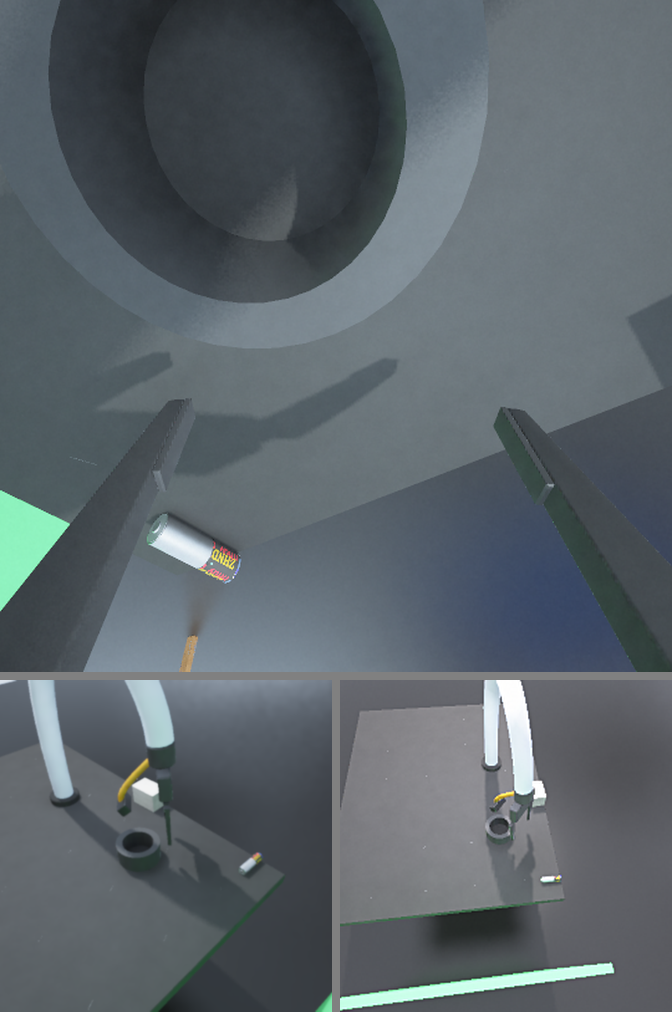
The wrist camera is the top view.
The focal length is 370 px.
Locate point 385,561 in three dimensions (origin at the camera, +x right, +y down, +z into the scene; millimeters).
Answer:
(232, 1104, 1824)

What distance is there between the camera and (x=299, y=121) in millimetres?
118

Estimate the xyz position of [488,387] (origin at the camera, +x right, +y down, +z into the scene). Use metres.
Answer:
(0.073, 0.025, 0.186)

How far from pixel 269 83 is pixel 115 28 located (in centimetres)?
4.3

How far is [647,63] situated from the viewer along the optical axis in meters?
0.114

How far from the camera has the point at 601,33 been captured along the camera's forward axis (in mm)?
110

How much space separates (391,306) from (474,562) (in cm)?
209.5

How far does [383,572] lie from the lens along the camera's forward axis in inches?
74.24

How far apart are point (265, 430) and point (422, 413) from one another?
0.278 ft

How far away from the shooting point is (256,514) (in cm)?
25.2

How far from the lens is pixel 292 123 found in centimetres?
11.8

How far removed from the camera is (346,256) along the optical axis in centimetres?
10.0

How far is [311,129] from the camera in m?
0.119

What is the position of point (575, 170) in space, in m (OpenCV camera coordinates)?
(0.079, -0.055, 0.131)

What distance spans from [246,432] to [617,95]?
203mm

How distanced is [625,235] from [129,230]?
0.553ft

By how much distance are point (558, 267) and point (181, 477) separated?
0.231 m

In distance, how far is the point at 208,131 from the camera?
0.118 m
